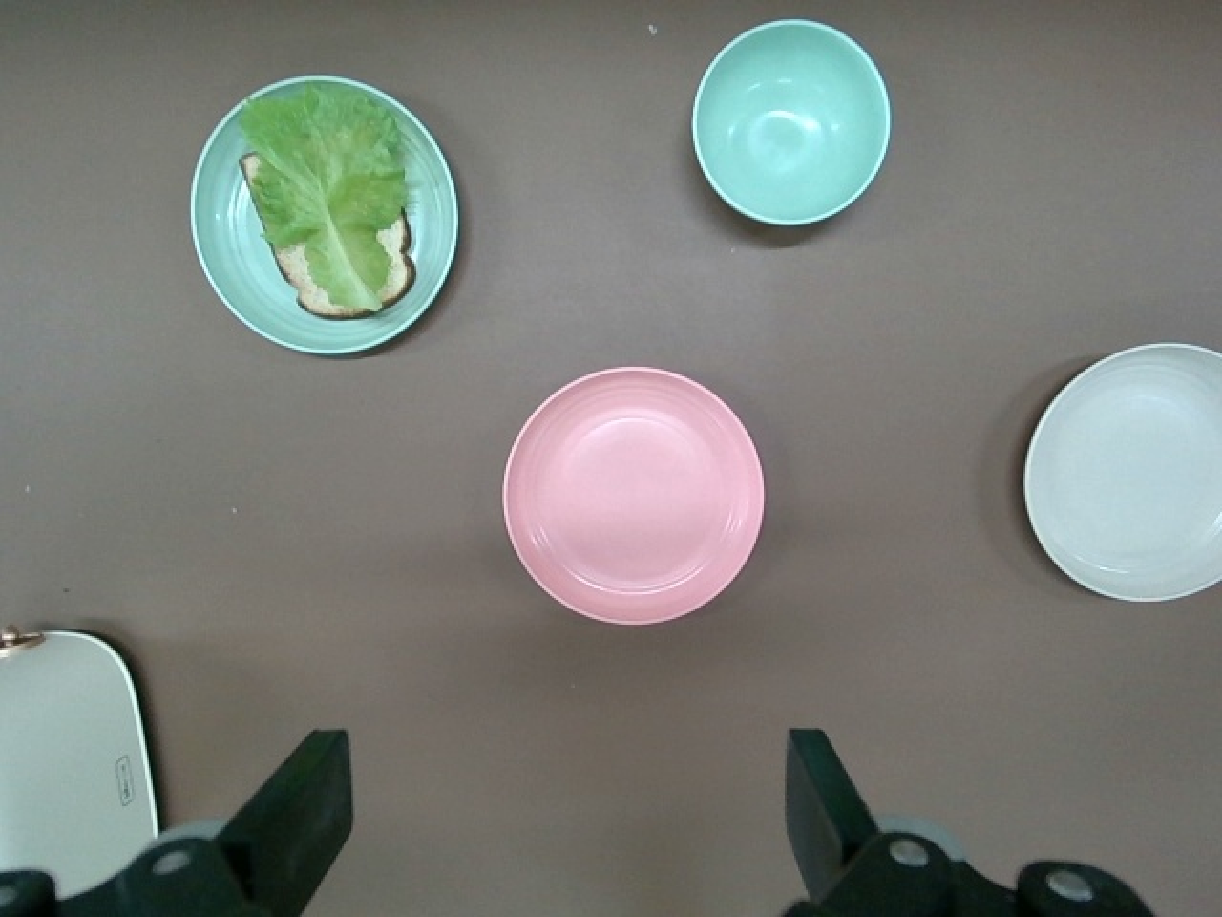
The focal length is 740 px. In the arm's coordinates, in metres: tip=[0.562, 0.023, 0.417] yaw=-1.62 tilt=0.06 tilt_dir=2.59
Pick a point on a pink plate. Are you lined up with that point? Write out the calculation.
Pink plate: pixel (634, 478)
Spot straight below the gripper: (620, 468)
Error right in the picture ≈ 0.011 m
Error up in the picture ≈ -0.008 m
Picture right, in the arm's axes = (cos(yaw), sin(yaw)) = (cos(-1.62), sin(-1.62)) = (-0.049, -0.999)
Picture up, in the arm's axes = (-sin(yaw), cos(yaw)) = (0.999, -0.049)
Move = error right · picture right + error up · picture up = 0.011 · (-0.049, -0.999) + (-0.008) · (0.999, -0.049) = (-0.009, -0.011) m
New position = tip + move = (0.562, 0.023) + (-0.009, -0.011) = (0.553, 0.012) m
Length of the move = √((-0.009)² + (-0.011)²) = 0.014 m
Lined up (within 0.02 m)? 0.014 < 0.02, so yes
